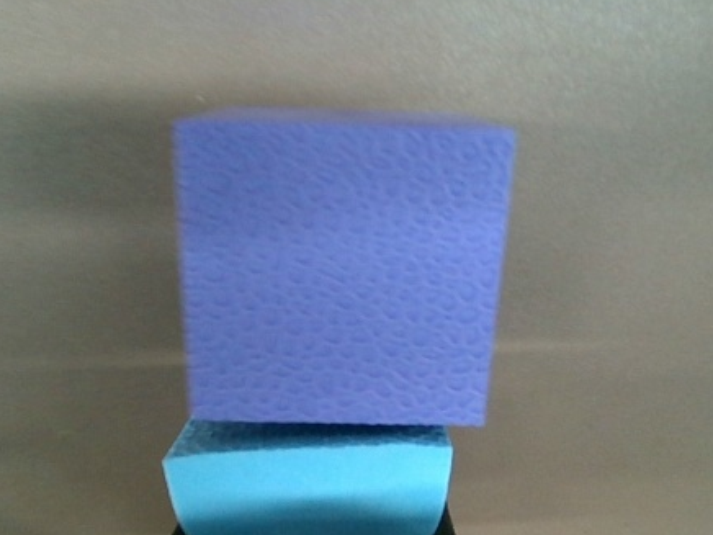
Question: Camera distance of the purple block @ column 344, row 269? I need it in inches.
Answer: Its depth is about 4.5 inches.

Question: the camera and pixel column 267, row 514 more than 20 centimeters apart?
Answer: No

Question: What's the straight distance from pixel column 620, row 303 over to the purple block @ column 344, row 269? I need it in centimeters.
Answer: Estimated: 10.4 centimeters.

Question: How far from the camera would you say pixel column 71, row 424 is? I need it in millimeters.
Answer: About 192 millimeters.

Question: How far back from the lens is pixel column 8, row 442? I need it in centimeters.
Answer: Looks like 19.4 centimeters.

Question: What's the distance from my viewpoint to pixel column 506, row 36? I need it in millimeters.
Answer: Roughly 161 millimeters.

